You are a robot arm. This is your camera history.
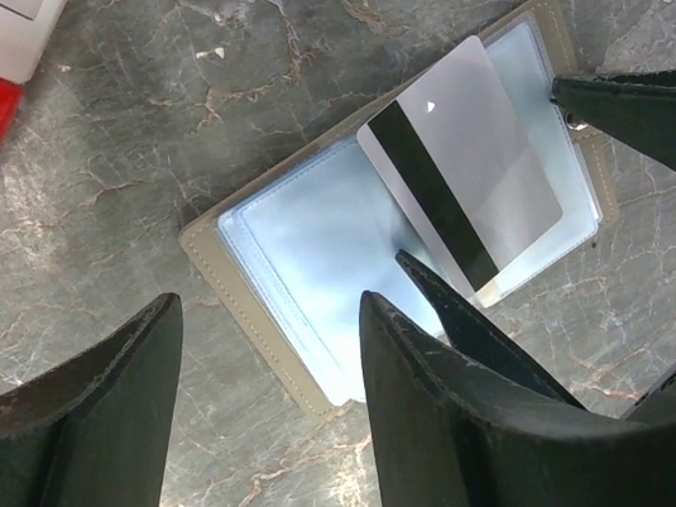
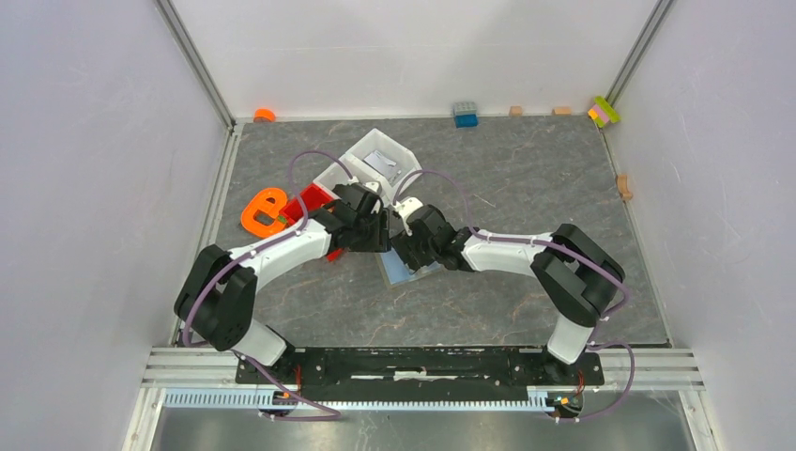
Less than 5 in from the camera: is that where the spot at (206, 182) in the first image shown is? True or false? false
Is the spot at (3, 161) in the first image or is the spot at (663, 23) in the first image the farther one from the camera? spot at (663, 23) in the first image
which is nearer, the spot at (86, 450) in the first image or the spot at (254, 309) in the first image spot at (86, 450) in the first image
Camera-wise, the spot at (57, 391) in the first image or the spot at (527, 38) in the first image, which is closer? spot at (57, 391) in the first image
